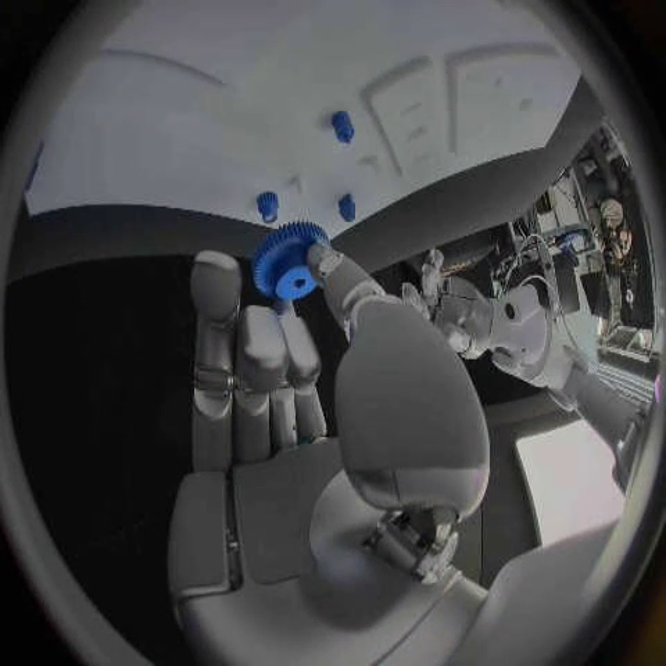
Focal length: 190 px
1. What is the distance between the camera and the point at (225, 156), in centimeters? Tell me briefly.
In camera coordinates, the point at (225, 156) has a depth of 10.4 centimeters.
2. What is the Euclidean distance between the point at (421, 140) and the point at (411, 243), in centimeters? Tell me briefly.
The estimated distance from the point at (411, 243) to the point at (421, 140) is 36.5 centimeters.
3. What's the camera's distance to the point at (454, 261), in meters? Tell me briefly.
The point at (454, 261) appears at a camera distance of 1.137 meters.
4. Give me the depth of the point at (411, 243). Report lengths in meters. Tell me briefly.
The camera sees the point at (411, 243) at a depth of 0.456 meters.
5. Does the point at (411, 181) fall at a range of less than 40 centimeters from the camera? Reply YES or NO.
YES.
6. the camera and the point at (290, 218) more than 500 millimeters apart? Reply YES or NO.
NO.
